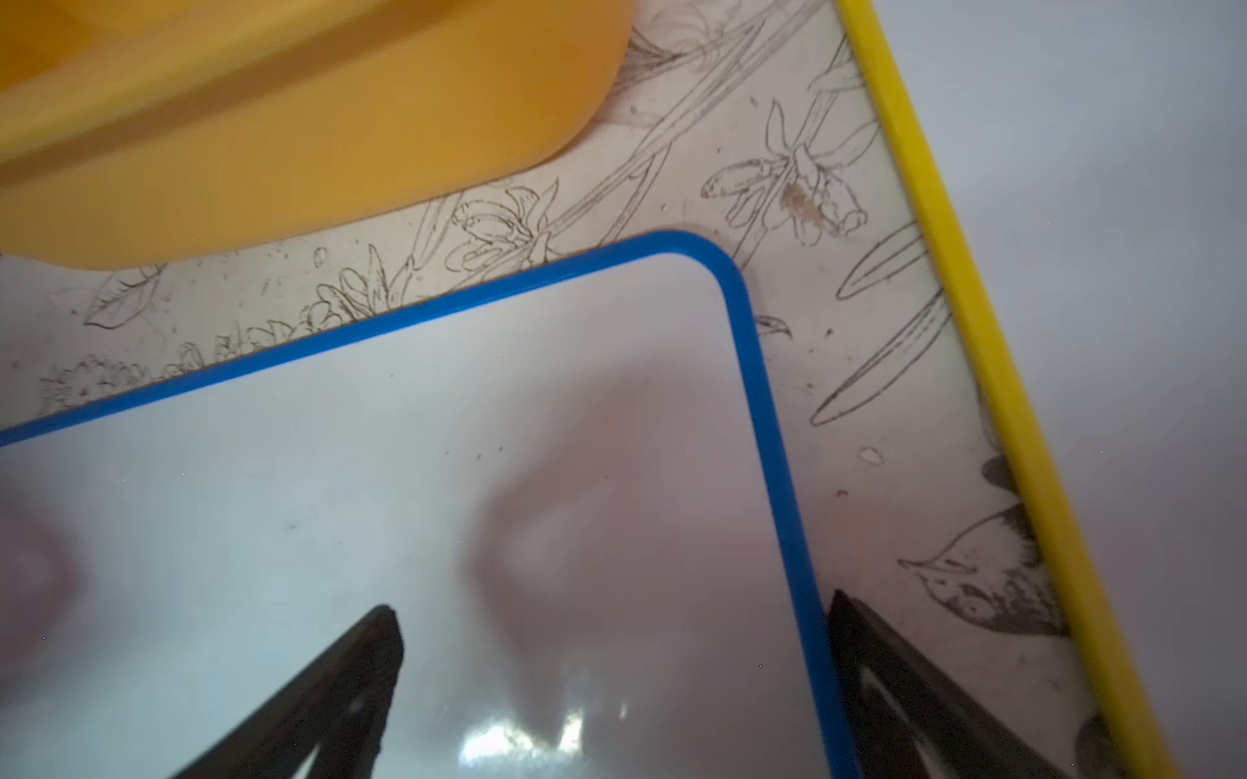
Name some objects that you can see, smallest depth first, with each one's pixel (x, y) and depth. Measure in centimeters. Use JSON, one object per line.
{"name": "white board with blue edge", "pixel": [566, 485], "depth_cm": 11.7}
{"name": "yellow plastic container", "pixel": [184, 241], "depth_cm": 13.5}

